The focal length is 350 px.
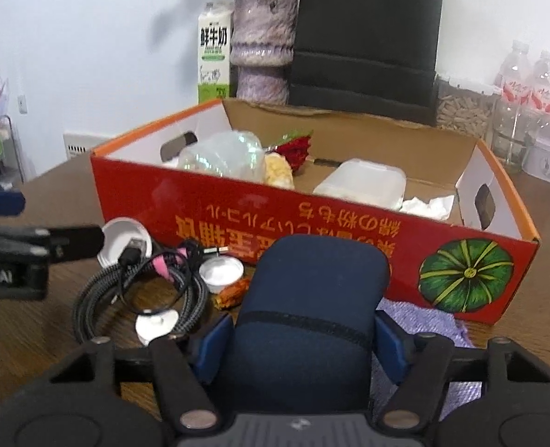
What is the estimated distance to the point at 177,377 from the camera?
0.07 m

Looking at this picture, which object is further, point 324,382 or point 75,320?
point 75,320

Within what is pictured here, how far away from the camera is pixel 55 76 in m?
1.03

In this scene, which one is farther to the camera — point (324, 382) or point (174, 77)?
point (174, 77)

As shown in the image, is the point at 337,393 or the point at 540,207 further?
the point at 540,207

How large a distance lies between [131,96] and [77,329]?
0.92m

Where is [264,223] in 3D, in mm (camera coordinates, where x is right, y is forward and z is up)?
(-6, 214, 0)

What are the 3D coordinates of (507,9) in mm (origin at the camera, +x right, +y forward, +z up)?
(422, 442, 410)

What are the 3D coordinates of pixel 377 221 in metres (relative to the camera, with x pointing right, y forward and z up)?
(0.056, 0.185, 0.001)

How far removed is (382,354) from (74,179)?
0.42m

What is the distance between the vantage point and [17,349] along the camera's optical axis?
0.552ft

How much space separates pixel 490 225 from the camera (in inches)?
9.26

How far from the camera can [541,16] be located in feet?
1.35

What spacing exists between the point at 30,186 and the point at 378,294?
452 mm

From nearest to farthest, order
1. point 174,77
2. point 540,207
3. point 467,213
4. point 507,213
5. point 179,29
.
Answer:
point 507,213 < point 467,213 < point 540,207 < point 179,29 < point 174,77

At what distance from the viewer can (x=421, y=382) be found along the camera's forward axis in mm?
65

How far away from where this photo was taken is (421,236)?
18.0 cm

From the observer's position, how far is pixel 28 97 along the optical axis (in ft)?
3.83

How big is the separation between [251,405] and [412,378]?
0.06 meters

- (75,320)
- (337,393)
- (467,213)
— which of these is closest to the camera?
(337,393)

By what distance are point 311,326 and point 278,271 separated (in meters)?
0.03

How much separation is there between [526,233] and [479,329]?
0.232 feet

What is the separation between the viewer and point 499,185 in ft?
0.80
